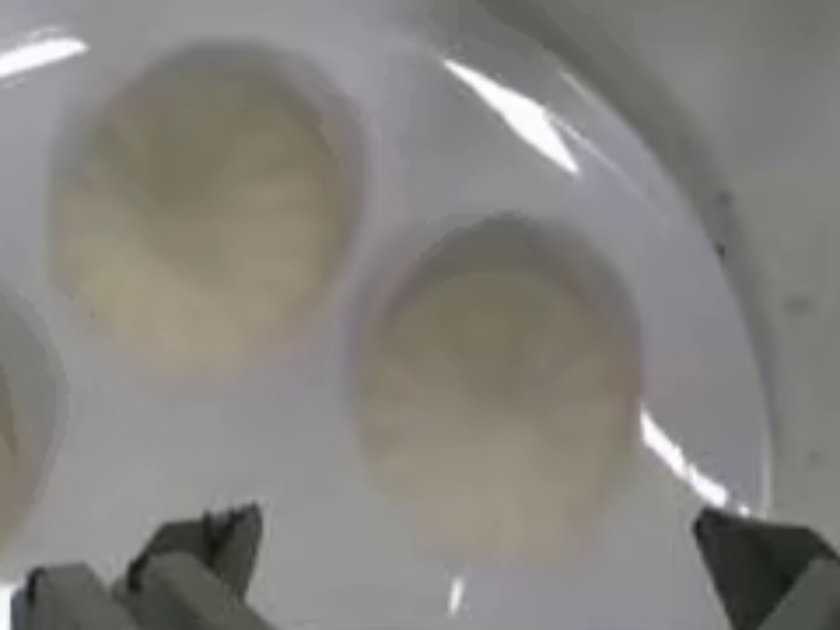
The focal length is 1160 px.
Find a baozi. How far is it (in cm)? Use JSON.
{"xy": [498, 383], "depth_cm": 34.1}
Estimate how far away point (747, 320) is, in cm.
35.6
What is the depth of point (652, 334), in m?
0.342
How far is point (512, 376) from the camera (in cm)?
34.1
